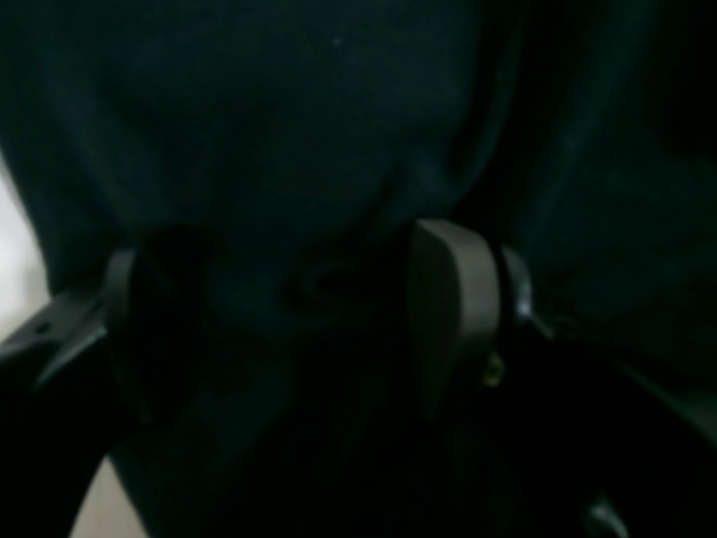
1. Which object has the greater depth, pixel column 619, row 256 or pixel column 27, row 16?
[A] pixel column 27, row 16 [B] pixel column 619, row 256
[B]
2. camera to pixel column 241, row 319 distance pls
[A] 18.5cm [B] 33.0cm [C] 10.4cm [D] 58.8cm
[C]
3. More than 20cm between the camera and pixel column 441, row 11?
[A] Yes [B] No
[B]
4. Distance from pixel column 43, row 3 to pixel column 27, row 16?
0.4cm.
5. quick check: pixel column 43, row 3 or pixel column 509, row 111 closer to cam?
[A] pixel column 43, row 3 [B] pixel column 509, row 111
[A]
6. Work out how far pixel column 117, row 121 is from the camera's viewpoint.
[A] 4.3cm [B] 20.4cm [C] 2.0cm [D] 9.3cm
[D]
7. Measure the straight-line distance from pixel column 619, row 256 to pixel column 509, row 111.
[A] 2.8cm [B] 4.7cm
[B]
